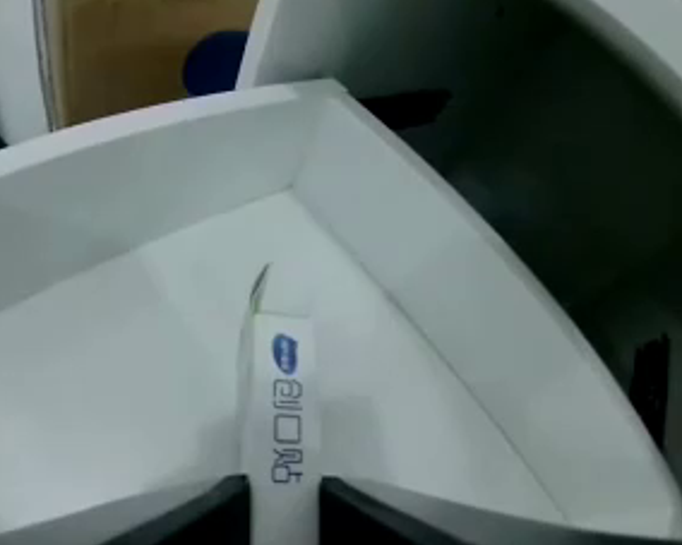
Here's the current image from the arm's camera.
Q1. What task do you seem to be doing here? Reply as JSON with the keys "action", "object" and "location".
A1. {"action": "placing or picking up", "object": "small white box with printed characters", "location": "white drawer or bin"}

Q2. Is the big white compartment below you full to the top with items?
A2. No, it's mostly empty.

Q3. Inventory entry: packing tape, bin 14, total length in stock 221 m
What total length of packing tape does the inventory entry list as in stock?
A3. The entry lists 221 m of packing tape in stock.

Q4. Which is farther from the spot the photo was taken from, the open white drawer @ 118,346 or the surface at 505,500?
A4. surface at 505,500

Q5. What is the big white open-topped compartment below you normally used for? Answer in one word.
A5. Storage

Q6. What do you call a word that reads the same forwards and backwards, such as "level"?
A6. A word that reads the same in both directions is called a palindrome.

